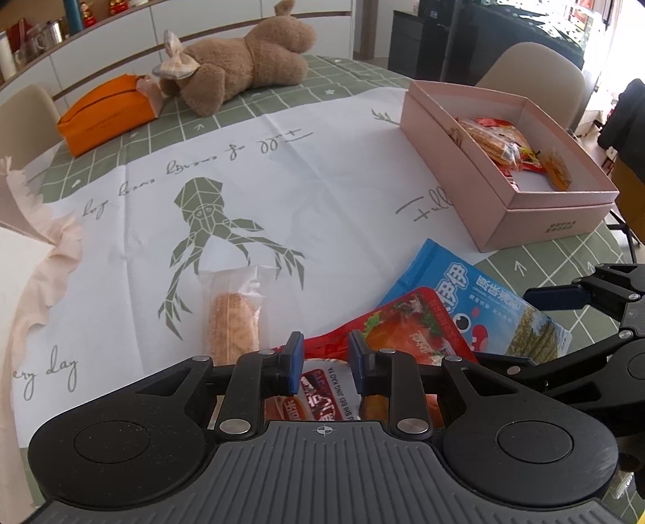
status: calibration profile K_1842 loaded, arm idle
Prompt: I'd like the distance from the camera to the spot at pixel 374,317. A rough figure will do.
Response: 169 mm

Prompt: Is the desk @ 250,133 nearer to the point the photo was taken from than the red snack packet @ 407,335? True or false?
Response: False

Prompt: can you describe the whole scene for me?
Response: a black robot gripper is reaching over a table with a green checked cloth and a white printed sheet on it. there are some snack packets near the gripper, a pink box with more packets inside, a brown plush toy and an orange pouch. chairs and white drawers can be seen in the background.

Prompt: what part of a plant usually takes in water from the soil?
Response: the roots usually take in water from the soil.

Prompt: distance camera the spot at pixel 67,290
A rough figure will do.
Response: 201 mm

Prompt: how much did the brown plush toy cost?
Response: i can't tell its price from a photo.

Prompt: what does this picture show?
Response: it shows a black gripper over a table with snack packets, a pink box, a plush toy and an orange pouch on it.

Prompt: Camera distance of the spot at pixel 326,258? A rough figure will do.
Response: 224 mm

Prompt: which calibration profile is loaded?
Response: K_1842

